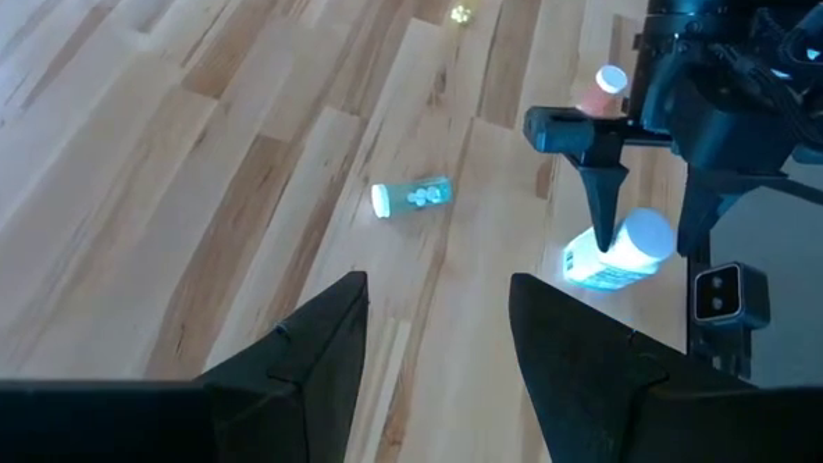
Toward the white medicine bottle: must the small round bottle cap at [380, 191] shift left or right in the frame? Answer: right
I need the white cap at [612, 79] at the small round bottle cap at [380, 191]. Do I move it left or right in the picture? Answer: left
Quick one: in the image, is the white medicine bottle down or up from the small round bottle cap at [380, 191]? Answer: down
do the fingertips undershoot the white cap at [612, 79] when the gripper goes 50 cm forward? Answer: nope
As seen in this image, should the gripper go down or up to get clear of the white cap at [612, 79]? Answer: down
